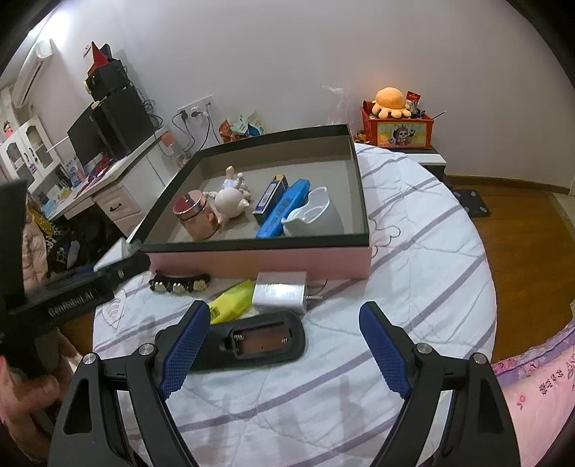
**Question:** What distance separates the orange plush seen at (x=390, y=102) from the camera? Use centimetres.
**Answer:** Somewhere near 74.8 cm.

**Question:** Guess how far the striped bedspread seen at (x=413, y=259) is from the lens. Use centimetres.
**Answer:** The camera is 19.2 cm from the striped bedspread seen at (x=413, y=259).

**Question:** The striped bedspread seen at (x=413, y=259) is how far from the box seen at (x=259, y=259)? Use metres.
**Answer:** 0.151 m

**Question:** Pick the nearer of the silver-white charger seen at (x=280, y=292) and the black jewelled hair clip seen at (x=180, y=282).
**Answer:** The silver-white charger is nearer.

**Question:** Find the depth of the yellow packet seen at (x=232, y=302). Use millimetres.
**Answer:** Around 204 mm.

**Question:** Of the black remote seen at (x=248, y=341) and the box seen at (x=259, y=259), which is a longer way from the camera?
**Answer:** My answer is the box.

